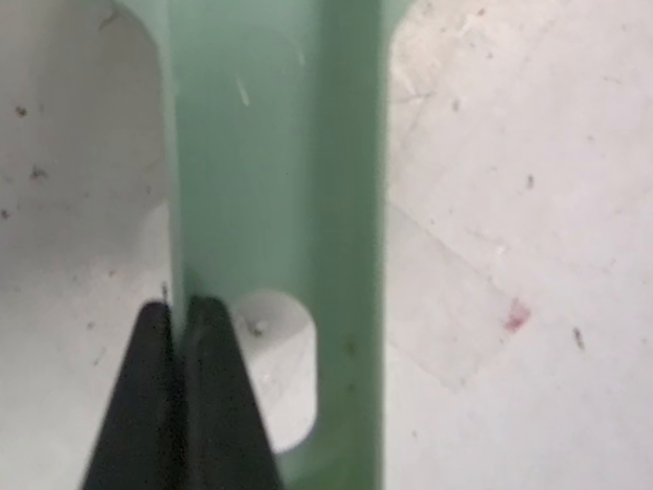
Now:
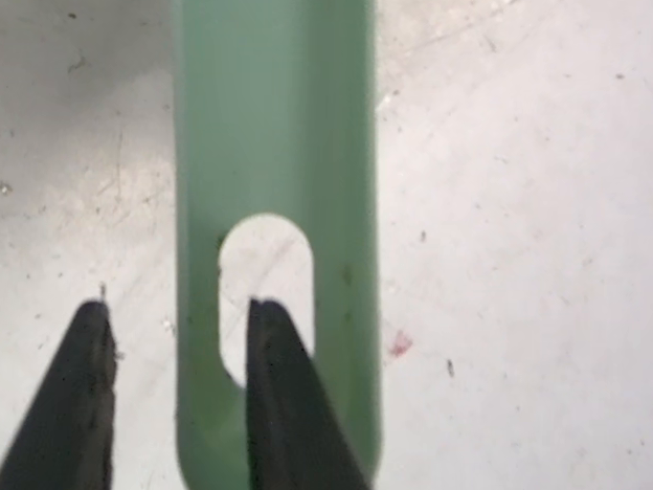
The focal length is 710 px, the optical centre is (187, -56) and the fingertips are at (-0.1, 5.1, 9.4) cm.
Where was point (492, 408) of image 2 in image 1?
[632, 383]
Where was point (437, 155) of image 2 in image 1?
[537, 82]
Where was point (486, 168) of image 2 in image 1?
[595, 91]
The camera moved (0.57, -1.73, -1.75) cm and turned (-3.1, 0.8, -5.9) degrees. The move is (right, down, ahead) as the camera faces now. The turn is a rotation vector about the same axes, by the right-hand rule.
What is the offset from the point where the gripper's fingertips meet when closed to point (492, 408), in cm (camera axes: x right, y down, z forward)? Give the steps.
Match in image 1: (632, 383)
Lens distortion: small
Corrected for the turn = (632, 383) rotated by (3.1, -0.8, 5.9) degrees = (561, 369)
Shift in x = 561 - 492 = 69 px
Pixels from centre = 561 - 187 = 374 px
Depth = (focal length * move right - pixels from centre * move ahead) / shift = (710 * 0.57 - 374 * (-1.75)) / 69 = (404.7 - (-654.5)) / 69 = 1059.2 / 69 = 15.4 cm
Right of the camera ≈ 6.7 cm
Down from the camera ≈ 9.5 cm
Offset = (right, down, depth) - fingertips = (6.7, 9.5, 15.4) - (-0.1, 5.1, 9.4) = (6.8, 4.4, 6.0) cm
Is that point where the fingertips would close? no
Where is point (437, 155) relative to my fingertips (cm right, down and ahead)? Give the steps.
Match in image 1: (537, 82)
Lens distortion: small
Corrected for the turn = (537, 82) rotated by (3.1, -0.8, 5.9) degrees = (508, 76)
Shift in y = 76 - 155 = -79 px
Pixels from centre = 76 - (-56) = 132 px
Depth = (focal length * move down - pixels from centre * move ahead) / shift = (710 * (-1.73) - 132 * (-1.75)) / (-79) = (-1228.3 - (-231)) / (-79) = -997.3 / (-79) = 12.6 cm
Right of the camera ≈ 4.5 cm
Down from the camera ≈ 3.5 cm
Offset = (right, down, depth) - fingertips = (4.5, 3.5, 12.6) - (-0.1, 5.1, 9.4) = (4.6, -1.6, 3.2) cm
Is that point where the fingertips would close? no
